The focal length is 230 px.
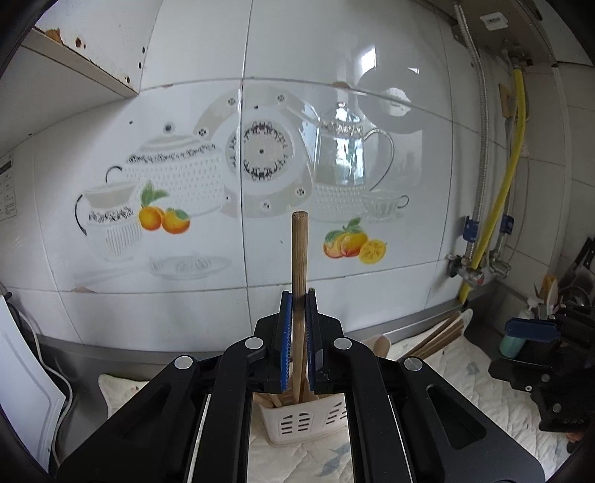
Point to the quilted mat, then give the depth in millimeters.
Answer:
(465,375), 325 millimeters

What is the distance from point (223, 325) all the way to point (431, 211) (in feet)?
1.183

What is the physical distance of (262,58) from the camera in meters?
0.197

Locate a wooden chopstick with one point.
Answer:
[299,256]

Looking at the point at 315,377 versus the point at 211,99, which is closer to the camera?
the point at 315,377

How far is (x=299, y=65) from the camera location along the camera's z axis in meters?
0.210

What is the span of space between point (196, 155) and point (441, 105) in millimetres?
368

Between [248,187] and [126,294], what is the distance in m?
0.221

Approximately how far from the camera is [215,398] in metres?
0.051

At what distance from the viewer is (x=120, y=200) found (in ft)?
0.669

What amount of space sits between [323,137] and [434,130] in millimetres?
191

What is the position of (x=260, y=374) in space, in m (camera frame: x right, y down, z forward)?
(-0.013, 0.046, 0.068)

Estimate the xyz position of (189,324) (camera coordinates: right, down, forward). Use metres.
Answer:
(-0.153, 0.116, 0.277)

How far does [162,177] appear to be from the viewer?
0.698 ft

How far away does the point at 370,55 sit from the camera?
0.222 meters

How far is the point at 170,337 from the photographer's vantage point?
0.904 ft

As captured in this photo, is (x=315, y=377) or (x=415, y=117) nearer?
(x=315, y=377)

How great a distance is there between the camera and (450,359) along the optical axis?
1.241ft

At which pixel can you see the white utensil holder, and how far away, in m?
[305, 420], 0.219 m

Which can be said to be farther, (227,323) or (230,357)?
(227,323)
